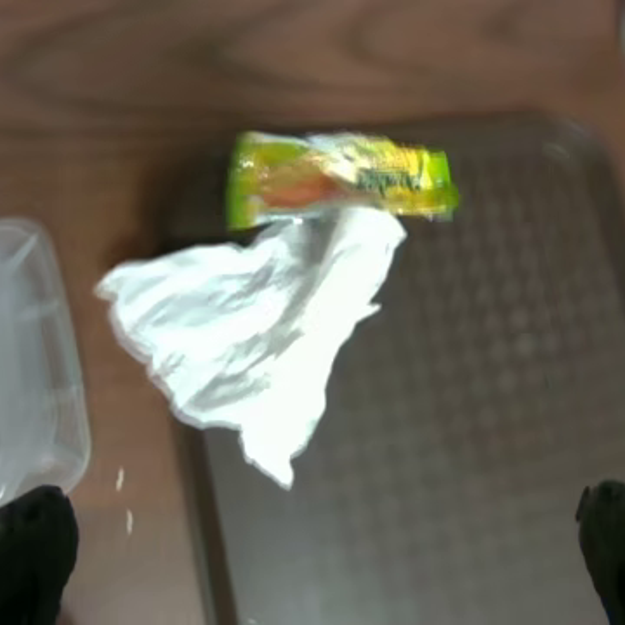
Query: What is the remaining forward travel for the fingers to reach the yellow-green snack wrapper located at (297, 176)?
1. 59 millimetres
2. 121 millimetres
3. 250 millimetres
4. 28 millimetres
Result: 3
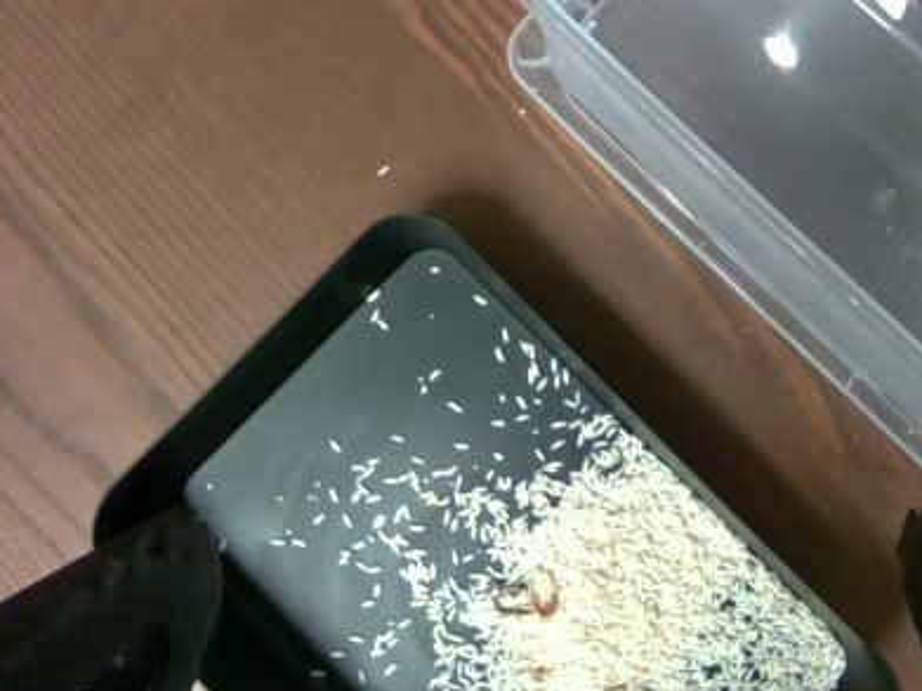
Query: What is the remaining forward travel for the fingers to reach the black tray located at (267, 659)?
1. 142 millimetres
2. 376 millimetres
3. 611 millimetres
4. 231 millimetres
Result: 1
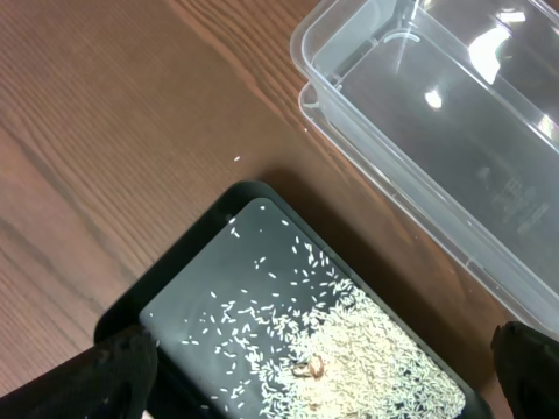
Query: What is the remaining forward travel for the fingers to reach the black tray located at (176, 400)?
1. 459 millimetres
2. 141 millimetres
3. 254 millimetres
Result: 2
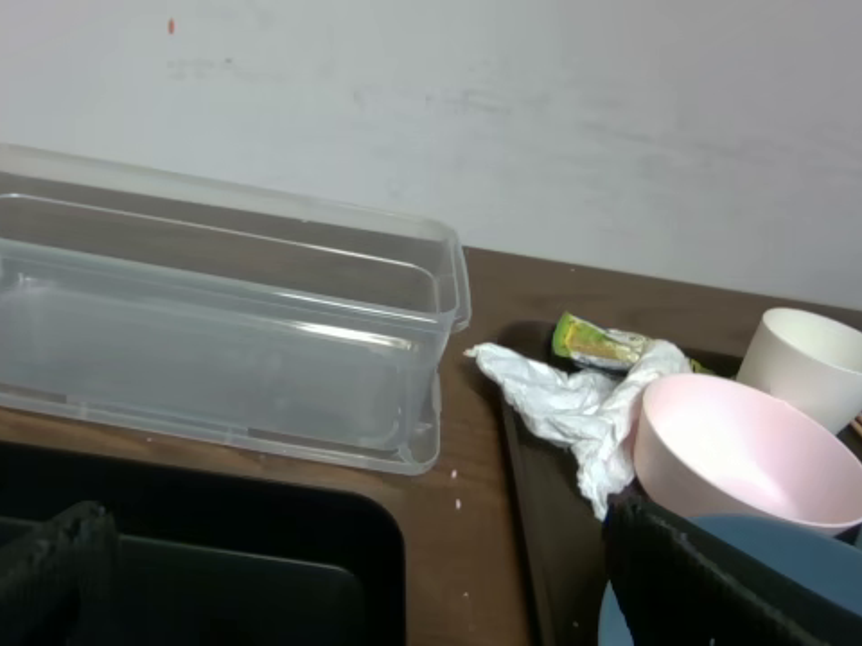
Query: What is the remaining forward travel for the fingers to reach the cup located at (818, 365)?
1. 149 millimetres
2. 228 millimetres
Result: 2
